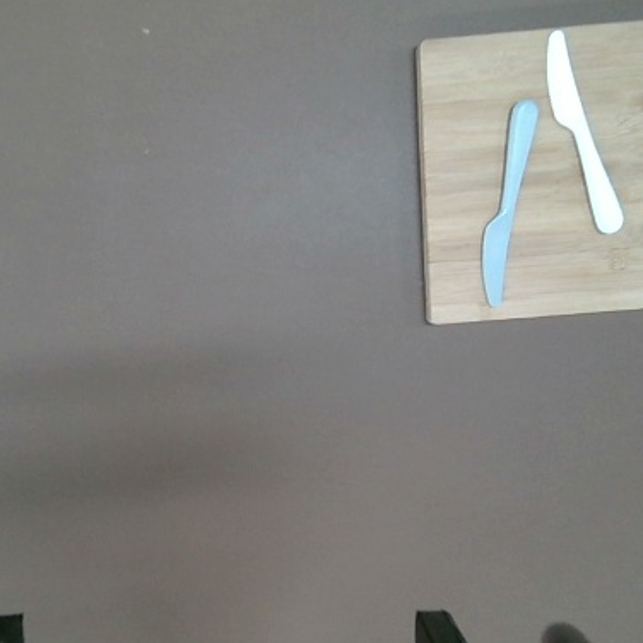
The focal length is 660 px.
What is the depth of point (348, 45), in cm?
56.3
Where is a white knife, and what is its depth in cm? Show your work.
Pixel: (565, 101)
Edges: (547, 42), (611, 233)
Size in the image = sqrt((611 - 547)**2 + (233 - 42)**2) = 201 px
Real size ~ 17.1 cm
Depth = focal length * real size / size in the image = 660 * 17.1 / 201 = 56.1 cm
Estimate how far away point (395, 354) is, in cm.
61.0
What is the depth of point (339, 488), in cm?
63.2
